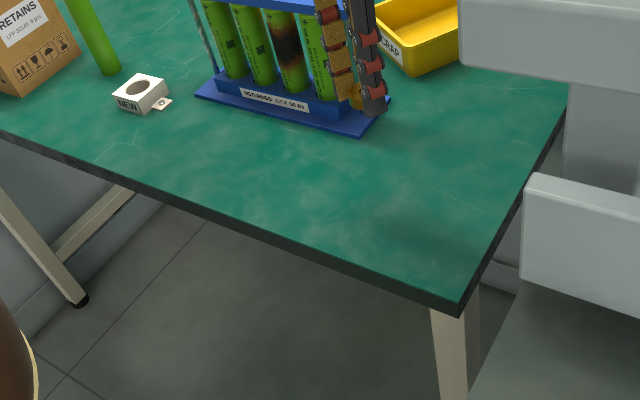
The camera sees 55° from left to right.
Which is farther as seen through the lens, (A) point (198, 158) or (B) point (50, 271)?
(B) point (50, 271)

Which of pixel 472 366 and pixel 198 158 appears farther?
pixel 198 158

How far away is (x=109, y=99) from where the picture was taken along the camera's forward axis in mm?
898

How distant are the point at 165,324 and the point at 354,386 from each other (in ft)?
1.780

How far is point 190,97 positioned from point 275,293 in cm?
84.2

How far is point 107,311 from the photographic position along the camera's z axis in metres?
1.673

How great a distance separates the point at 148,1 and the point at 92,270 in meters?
0.939

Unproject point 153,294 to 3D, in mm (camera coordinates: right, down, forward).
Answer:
(-459, 261, 1683)

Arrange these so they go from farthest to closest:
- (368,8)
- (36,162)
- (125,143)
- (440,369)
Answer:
(36,162) > (125,143) > (440,369) > (368,8)

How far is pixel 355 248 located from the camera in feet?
1.993

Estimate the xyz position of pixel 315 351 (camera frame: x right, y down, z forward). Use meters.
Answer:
(-0.011, 0.362, 1.457)

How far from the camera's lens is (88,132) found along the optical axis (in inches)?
33.38

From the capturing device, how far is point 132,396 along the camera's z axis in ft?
4.825

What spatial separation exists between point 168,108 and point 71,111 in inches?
6.31

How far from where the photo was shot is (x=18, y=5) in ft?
2.975

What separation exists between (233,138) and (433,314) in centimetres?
33.0

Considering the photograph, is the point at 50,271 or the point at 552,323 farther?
the point at 50,271

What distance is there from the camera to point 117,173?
0.771 meters

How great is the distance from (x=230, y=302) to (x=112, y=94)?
2.828ft

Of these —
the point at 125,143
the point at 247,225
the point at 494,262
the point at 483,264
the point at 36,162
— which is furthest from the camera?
the point at 36,162

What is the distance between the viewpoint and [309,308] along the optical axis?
60.91 inches

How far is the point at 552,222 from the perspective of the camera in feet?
1.215

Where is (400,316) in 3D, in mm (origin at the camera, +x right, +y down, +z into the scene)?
(195, 282, 1478)
